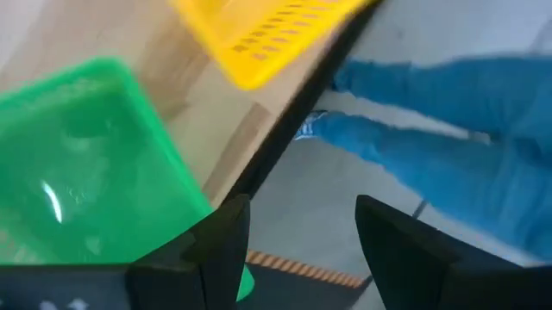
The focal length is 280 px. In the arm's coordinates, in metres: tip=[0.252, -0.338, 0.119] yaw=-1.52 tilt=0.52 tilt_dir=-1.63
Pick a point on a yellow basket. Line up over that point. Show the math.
Yellow basket: at (255, 33)
Going straight down, the gripper lands at: (211, 129)
Error right in the image ≈ 0.030 m
Error up in the image ≈ 0.065 m
Image right, in the arm's axes = (cos(yaw), sin(yaw)) = (cos(-1.52), sin(-1.52)) = (0.051, -0.999)
Image up, in the arm's axes = (-sin(yaw), cos(yaw)) = (0.999, 0.051)
Move = error right × image right + error up × image up = 0.030 × (0.051, -0.999) + 0.065 × (0.999, 0.051) = (0.066, -0.027) m
Target = tip + move = (0.252, -0.338) + (0.066, -0.027) = (0.318, -0.365) m
Distance to move = √(0.066² + (-0.027)²) = 0.071 m
Already lined up (within 0.02 m)? 0.071 ≥ 0.02, so no
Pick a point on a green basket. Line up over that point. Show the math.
Green basket: at (102, 197)
Going straight down, the gripper lands at: (211, 129)
Error right in the image ≈ -0.078 m
Error up in the image ≈ -0.038 m
Image right, in the arm's axes = (cos(yaw), sin(yaw)) = (cos(-1.52), sin(-1.52)) = (0.051, -0.999)
Image up, in the arm's axes = (-sin(yaw), cos(yaw)) = (0.999, 0.051)
Move = error right × image right + error up × image up = -0.078 × (0.051, -0.999) + (-0.038) × (0.999, 0.051) = (-0.042, 0.076) m
Target = tip + move = (0.252, -0.338) + (-0.042, 0.076) = (0.210, -0.262) m
Distance to move = √((-0.042)² + 0.076²) = 0.087 m
Already lined up (within 0.02 m)? 0.087 ≥ 0.02, so no
